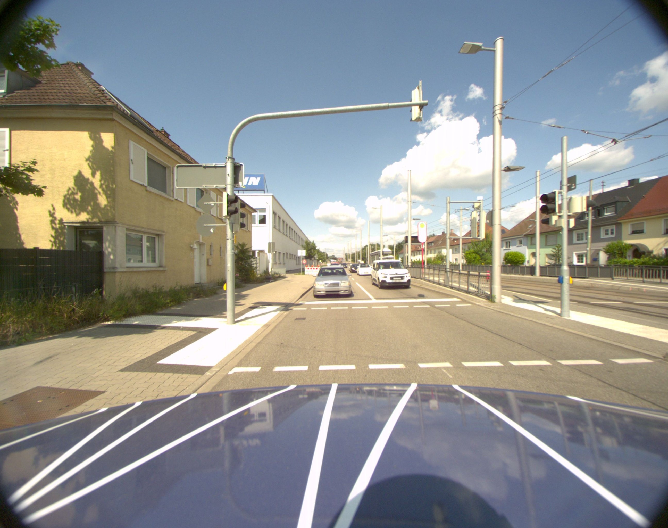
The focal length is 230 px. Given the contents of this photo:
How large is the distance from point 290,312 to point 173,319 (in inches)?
133

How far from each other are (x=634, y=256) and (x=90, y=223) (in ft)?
145

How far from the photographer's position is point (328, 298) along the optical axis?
11.2 meters

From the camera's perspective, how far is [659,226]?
23.4m

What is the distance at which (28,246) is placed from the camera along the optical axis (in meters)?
7.12

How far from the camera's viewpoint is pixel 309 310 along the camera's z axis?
849 cm

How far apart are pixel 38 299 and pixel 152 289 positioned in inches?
143

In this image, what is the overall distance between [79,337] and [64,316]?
1.81ft

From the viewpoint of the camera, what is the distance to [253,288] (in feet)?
47.7

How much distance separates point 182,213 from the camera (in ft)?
34.6

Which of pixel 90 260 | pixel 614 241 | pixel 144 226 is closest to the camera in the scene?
pixel 90 260

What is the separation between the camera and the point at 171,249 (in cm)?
986

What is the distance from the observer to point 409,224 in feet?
61.3

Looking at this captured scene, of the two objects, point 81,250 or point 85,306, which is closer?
point 85,306

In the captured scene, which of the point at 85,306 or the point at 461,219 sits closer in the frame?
the point at 85,306

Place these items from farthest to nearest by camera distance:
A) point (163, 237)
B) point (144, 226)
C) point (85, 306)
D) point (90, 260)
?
point (163, 237) > point (144, 226) > point (90, 260) > point (85, 306)

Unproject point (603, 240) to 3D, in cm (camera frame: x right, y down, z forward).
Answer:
(3222, -315, 2822)

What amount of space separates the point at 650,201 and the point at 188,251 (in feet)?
144

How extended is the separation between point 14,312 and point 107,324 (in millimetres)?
1606

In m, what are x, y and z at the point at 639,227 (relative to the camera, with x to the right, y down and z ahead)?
(32.41, -4.13, 25.03)

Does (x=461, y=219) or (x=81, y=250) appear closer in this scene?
(x=81, y=250)

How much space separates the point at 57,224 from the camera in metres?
7.11

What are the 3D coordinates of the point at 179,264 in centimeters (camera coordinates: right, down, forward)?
(-690, -10, 1039)
